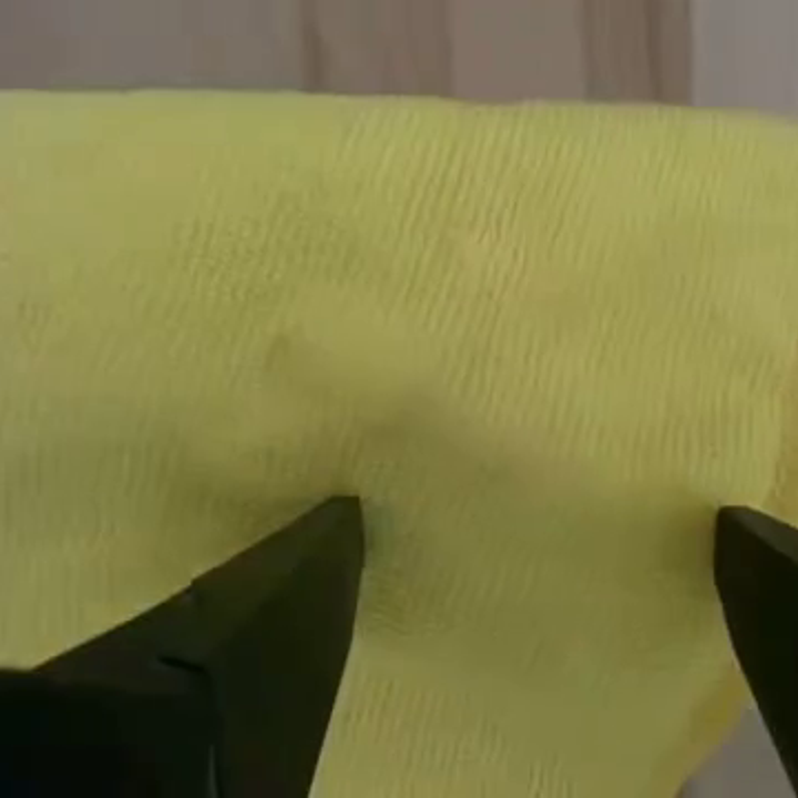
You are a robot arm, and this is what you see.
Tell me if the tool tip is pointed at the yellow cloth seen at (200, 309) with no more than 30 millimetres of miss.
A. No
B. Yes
A.
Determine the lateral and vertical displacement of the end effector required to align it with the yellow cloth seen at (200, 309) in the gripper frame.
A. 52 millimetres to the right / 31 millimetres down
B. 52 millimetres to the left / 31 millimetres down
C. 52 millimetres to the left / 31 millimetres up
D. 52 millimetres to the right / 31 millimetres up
C.
